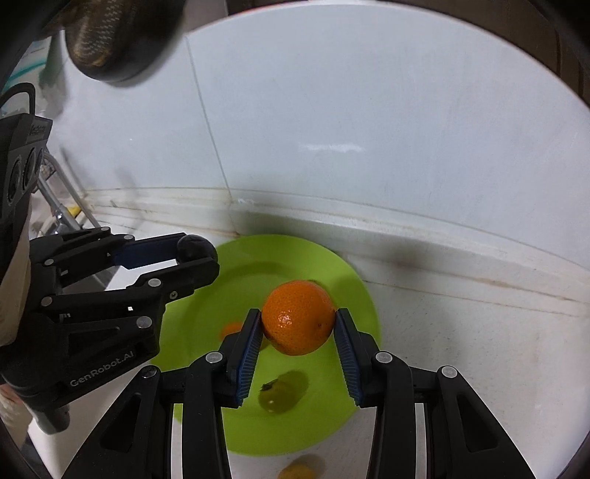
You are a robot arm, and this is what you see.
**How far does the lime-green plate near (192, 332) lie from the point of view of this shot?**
19.9cm

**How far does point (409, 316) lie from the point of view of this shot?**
19.9cm

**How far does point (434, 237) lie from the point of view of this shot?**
19.8cm

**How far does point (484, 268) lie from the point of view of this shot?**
19.3cm

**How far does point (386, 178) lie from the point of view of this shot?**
17.9cm

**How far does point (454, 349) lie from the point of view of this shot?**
16.8cm

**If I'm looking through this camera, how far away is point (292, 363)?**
17.7cm

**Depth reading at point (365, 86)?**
12.3cm

